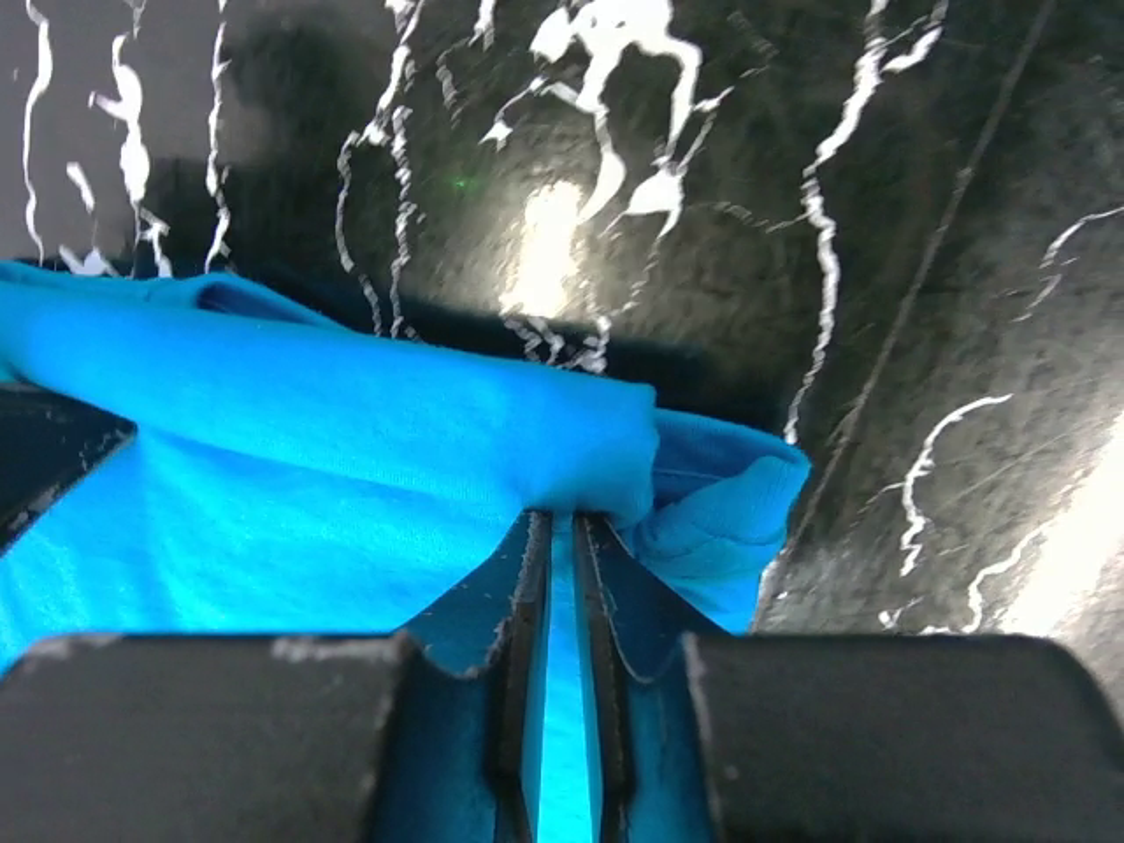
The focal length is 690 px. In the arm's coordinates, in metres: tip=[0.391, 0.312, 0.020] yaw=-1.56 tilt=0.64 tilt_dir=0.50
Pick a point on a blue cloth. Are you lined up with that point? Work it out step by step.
Blue cloth: pixel (318, 473)
Going straight down, the gripper lands at: (560, 518)
Offset right in the picture ~ -0.054 m
Offset up in the picture ~ 0.008 m
Picture right, in the arm's axes = (cos(yaw), sin(yaw)) = (cos(-1.56), sin(-1.56)) = (0.011, -1.000)
Picture up, in the arm's axes = (-sin(yaw), cos(yaw)) = (1.000, 0.011)
Move = offset right * picture right + offset up * picture up = -0.054 * (0.011, -1.000) + 0.008 * (1.000, 0.011) = (0.007, 0.054) m
New position = tip + move = (0.391, 0.312) + (0.007, 0.054) = (0.398, 0.366) m
Length of the move = sqrt(0.007**2 + 0.054**2) = 0.054 m
Lined up (within 0.02 m)? 0.054 >= 0.02, so no
